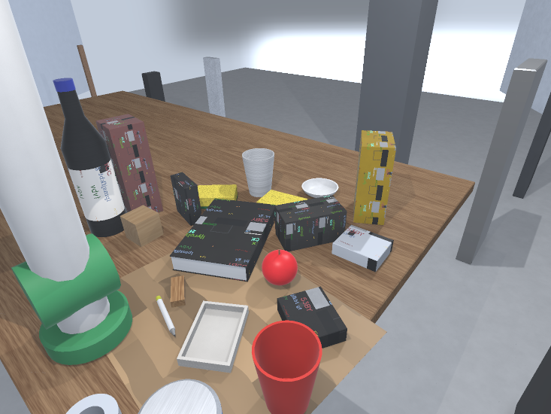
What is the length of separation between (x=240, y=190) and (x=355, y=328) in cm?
47.7

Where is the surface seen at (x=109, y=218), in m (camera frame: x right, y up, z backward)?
(-0.332, -0.023, -0.701)

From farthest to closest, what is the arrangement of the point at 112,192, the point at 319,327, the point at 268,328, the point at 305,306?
the point at 112,192 → the point at 305,306 → the point at 319,327 → the point at 268,328

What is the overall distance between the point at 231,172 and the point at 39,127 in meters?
0.639

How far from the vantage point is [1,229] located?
75.1 centimetres

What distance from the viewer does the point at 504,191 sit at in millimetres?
2235

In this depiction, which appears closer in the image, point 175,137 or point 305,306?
point 305,306

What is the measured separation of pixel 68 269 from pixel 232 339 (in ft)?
0.752

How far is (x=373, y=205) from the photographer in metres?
0.709

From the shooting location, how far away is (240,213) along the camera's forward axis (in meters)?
0.721

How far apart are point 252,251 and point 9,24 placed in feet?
1.428

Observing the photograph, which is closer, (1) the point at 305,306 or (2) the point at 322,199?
(1) the point at 305,306

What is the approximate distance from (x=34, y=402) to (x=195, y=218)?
1.307 ft

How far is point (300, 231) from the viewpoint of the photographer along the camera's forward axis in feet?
2.113

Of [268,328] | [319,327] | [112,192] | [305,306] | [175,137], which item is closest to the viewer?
[268,328]

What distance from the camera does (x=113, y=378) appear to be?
45.0 cm

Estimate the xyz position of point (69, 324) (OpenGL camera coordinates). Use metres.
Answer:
(-0.268, -0.152, -0.458)

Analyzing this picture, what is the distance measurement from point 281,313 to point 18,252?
536mm

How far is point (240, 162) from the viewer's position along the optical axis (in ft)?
3.344

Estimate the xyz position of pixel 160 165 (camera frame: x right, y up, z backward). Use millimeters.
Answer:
(-333, 119, -1014)

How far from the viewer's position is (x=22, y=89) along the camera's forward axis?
30.9cm

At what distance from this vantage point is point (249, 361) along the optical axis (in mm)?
465

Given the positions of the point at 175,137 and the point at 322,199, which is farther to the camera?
the point at 175,137
